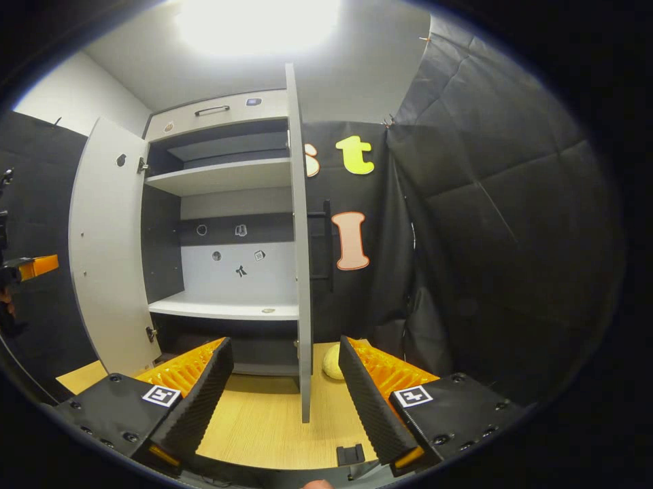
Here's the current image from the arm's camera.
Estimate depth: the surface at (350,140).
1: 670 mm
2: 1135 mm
2: 1135 mm
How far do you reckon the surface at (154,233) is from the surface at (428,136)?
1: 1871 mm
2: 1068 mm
2: 1068 mm
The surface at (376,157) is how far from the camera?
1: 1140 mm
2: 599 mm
1: 1140 mm
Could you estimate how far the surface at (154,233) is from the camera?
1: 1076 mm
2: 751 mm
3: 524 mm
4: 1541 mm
3: 524 mm
